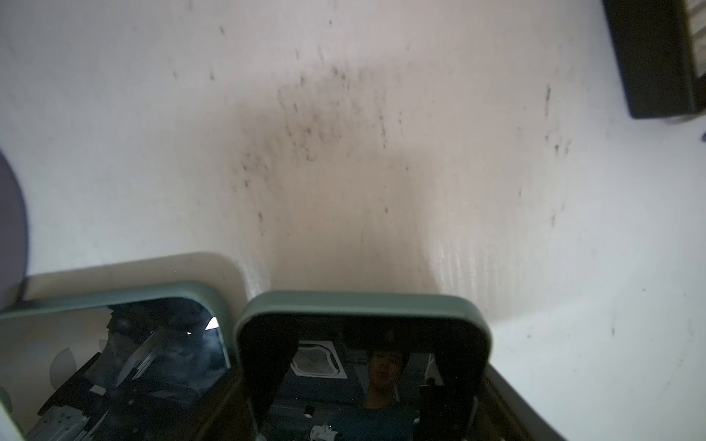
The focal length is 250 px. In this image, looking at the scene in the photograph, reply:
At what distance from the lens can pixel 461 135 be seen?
8.8cm

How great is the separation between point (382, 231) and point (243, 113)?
0.197 ft

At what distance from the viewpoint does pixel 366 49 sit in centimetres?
7.8

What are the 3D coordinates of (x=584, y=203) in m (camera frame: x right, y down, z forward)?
(0.092, -0.004, 0.101)

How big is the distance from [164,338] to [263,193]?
61 mm

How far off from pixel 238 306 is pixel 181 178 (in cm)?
4.7

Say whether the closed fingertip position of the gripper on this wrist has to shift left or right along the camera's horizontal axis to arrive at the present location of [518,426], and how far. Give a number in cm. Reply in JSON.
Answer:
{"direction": "right", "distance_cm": 4.1}

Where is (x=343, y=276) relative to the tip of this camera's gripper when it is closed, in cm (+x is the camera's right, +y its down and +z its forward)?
(-0.6, -2.9, 0.1)

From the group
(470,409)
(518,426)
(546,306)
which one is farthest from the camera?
(546,306)

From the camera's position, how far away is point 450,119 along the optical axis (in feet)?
0.28

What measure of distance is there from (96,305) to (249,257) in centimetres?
5.0

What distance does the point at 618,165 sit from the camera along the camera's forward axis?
99 millimetres

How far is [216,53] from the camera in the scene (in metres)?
0.07

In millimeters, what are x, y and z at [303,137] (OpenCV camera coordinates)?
(-18, -24, 82)

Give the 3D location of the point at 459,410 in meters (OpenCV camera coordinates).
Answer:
(0.035, 0.063, 0.086)

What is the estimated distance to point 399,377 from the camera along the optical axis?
3.34 inches

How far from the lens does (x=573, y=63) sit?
0.09 metres

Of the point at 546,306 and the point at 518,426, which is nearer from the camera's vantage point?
the point at 518,426

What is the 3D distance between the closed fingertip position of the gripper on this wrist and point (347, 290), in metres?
0.02

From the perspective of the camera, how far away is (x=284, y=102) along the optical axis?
0.08 meters

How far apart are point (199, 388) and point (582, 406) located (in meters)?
0.19

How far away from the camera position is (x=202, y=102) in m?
0.07

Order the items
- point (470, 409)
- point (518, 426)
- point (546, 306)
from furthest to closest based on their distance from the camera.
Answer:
point (546, 306) → point (470, 409) → point (518, 426)

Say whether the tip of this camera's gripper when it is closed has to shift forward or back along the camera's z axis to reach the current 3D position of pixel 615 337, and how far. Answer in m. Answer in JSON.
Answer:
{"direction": "forward", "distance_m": 0.027}

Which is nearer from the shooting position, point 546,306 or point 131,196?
point 131,196

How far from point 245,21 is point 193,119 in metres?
0.03
